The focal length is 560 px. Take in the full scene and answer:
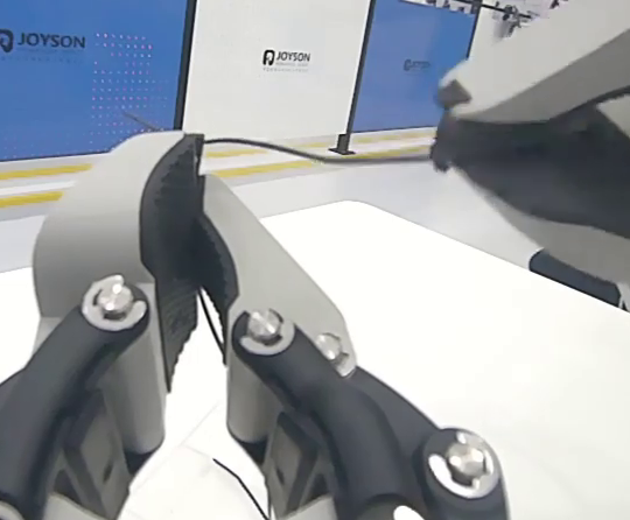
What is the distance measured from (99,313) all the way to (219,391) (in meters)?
0.327

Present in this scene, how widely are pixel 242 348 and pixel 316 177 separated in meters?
3.104

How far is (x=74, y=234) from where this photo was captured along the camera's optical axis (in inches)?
3.69

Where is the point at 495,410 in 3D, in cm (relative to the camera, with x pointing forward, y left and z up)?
(46.1, -12.7, -10.8)

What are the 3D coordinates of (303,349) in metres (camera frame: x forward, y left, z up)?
(0.089, 0.002, -0.013)

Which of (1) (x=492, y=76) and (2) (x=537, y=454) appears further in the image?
(2) (x=537, y=454)

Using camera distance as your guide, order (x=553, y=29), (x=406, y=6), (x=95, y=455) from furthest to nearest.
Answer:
(x=406, y=6)
(x=553, y=29)
(x=95, y=455)

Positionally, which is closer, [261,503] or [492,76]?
[492,76]

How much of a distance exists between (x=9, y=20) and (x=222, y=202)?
2009 millimetres

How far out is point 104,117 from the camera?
2.149 m

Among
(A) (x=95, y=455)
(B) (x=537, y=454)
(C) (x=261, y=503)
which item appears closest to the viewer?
(A) (x=95, y=455)

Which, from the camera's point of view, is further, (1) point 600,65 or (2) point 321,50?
(2) point 321,50

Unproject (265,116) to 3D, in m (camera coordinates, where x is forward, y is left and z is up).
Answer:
(2.984, 0.252, 0.774)

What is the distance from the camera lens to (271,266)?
105 millimetres

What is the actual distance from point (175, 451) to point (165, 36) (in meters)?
2.204

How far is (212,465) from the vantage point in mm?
337

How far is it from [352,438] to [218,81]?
107.88 inches

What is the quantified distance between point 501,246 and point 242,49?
147.8 centimetres

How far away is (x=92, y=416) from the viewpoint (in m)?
0.082

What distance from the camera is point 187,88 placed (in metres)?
2.479

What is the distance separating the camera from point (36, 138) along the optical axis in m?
1.950

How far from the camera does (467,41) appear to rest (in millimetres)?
4072

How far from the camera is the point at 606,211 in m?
0.109
